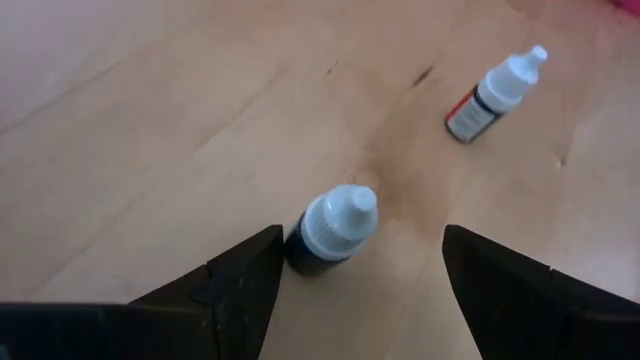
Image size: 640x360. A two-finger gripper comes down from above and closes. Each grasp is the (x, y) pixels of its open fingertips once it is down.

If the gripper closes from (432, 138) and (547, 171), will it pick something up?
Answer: No

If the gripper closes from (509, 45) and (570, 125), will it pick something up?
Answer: No

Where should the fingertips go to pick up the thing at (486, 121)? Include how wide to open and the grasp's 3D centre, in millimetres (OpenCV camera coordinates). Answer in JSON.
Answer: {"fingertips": [[446, 100], [509, 115]], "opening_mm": 34, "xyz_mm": [70, -34, 144]}

